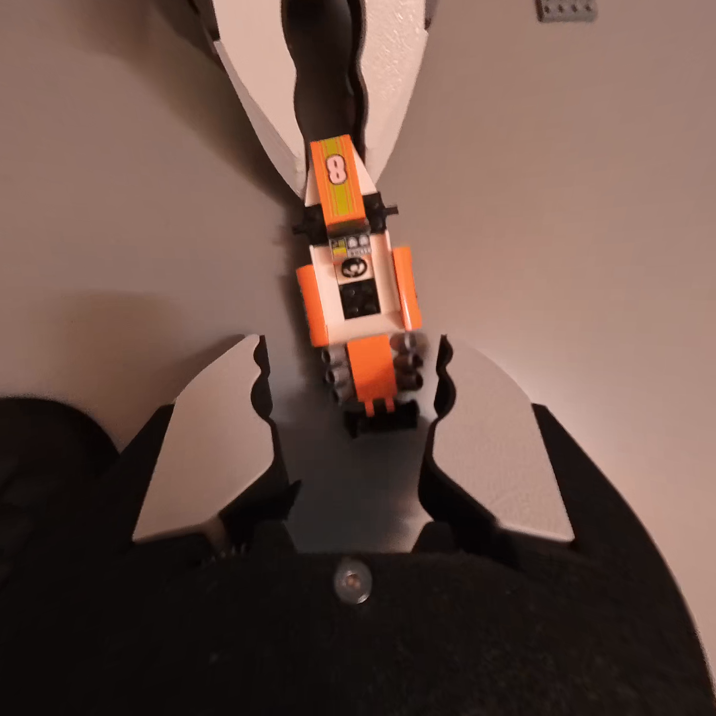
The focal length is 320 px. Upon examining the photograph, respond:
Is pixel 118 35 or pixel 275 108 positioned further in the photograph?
pixel 118 35

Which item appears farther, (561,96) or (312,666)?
(561,96)

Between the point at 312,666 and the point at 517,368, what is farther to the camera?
the point at 517,368

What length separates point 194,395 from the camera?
3.60 inches

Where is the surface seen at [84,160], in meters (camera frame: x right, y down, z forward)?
(-0.128, -0.093, 0.149)

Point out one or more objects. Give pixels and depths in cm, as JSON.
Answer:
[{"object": "car", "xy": [356, 279], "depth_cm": 13.2}]

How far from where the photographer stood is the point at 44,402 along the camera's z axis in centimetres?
13.3

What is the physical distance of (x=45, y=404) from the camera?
0.132m

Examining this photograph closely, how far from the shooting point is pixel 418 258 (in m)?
0.159

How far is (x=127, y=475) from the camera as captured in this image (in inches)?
2.72

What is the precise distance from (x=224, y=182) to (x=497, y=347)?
156 mm

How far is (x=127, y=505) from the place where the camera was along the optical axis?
6.3 centimetres

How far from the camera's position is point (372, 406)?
126 millimetres

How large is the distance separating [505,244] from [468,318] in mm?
44

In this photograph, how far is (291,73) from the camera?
112 millimetres

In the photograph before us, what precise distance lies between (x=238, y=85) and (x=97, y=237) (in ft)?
0.309

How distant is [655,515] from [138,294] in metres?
0.267

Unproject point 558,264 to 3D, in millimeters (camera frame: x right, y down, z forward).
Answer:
(103, -48, 166)
